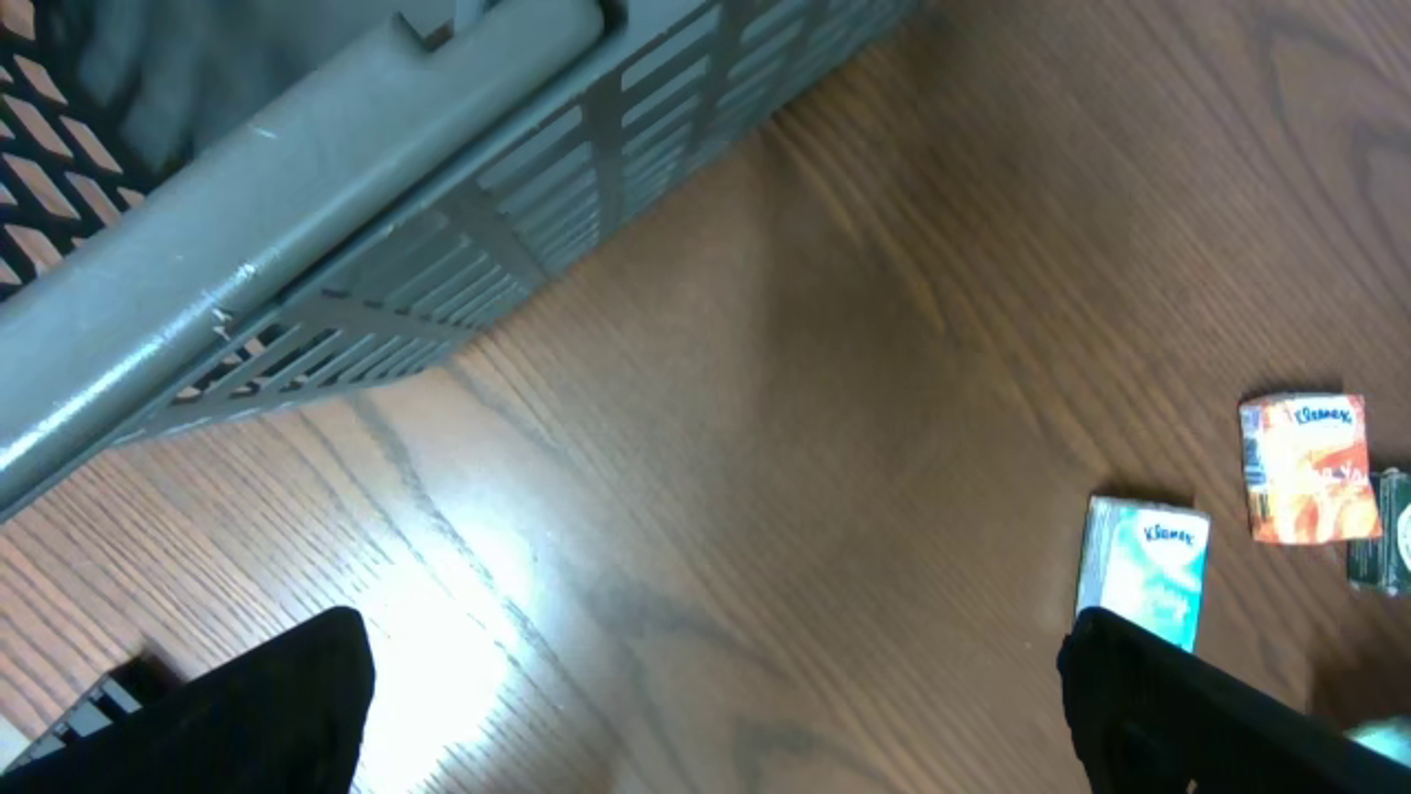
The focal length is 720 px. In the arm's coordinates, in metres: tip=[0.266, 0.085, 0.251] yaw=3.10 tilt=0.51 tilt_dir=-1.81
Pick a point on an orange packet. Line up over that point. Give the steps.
Orange packet: pixel (1306, 428)
Spot straight below the gripper: (649, 489)
Error right in the image ≈ 0.326 m
Error up in the image ≈ 0.035 m
Image right, in the arm's axes = (cos(yaw), sin(yaw)) = (cos(3.10), sin(3.10)) = (-0.999, 0.042)
Image up, in the arm's axes = (-sin(yaw), cos(yaw)) = (-0.042, -0.999)
Move = error right × image right + error up × image up = 0.326 × (-0.999, 0.042) + 0.035 × (-0.042, -0.999) = (-0.327, -0.021) m
Target = tip + move = (0.266, 0.085) + (-0.327, -0.021) = (-0.061, 0.064) m
Length of the move = √((-0.327)² + (-0.021)²) = 0.328 m
Lined up before the move (within 0.02 m)? 0.328 ≥ 0.02, so no
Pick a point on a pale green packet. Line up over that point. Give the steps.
Pale green packet: pixel (1149, 539)
Spot straight below the gripper: (649, 489)
Error right in the image ≈ 0.241 m
Error up in the image ≈ -0.020 m
Image right, in the arm's axes = (cos(yaw), sin(yaw)) = (cos(3.10), sin(3.10)) = (-0.999, 0.042)
Image up, in the arm's axes = (-sin(yaw), cos(yaw)) = (-0.042, -0.999)
Move = error right × image right + error up × image up = 0.241 × (-0.999, 0.042) + (-0.020) × (-0.042, -0.999) = (-0.240, 0.030) m
Target = tip + move = (0.266, 0.085) + (-0.240, 0.030) = (0.026, 0.115) m
Length of the move = √((-0.240)² + 0.030²) = 0.242 m
Lined up before the move (within 0.02 m)? 0.242 ≥ 0.02, so no
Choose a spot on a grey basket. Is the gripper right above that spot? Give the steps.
Grey basket: pixel (369, 221)
Spot straight below the gripper: (649, 489)
Error right in the image ≈ -0.057 m
Error up in the image ≈ 0.065 m
Image right, in the arm's axes = (cos(yaw), sin(yaw)) = (cos(3.10), sin(3.10)) = (-0.999, 0.042)
Image up, in the arm's axes = (-sin(yaw), cos(yaw)) = (-0.042, -0.999)
Move = error right × image right + error up × image up = -0.057 × (-0.999, 0.042) + 0.065 × (-0.042, -0.999) = (0.054, -0.067) m
Target = tip + move = (0.266, 0.085) + (0.054, -0.067) = (0.320, 0.018) m
Length of the move = √(0.054² + (-0.067)²) = 0.086 m
Lined up (within 0.02 m)? 0.086 ≥ 0.02, so no
